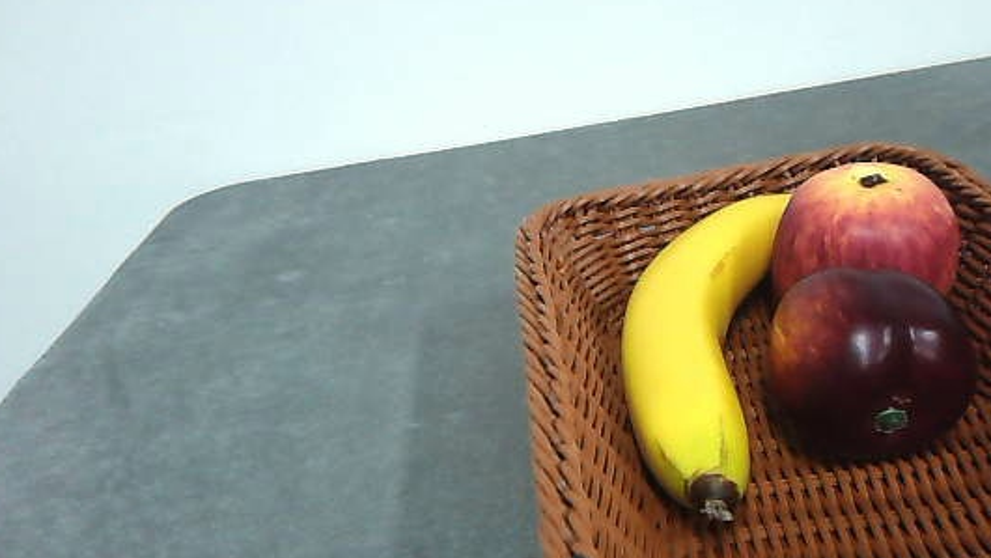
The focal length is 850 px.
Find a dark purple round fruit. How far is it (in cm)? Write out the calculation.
Pixel: (872, 351)
Edge pixels: (872, 271), (872, 458)
Size in pixels = 458 - 271 = 187 px
Actual size ≈ 6.3 cm
Distance = focal length · actual size / size in pixels = 850 · 6.3 / 187 = 28.6 cm
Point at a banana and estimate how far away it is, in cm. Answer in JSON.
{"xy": [682, 398], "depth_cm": 27.4}
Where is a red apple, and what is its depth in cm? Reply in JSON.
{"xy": [872, 215], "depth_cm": 31.2}
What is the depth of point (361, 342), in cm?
44.2
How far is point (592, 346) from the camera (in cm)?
33.3
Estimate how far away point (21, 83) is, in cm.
65.6
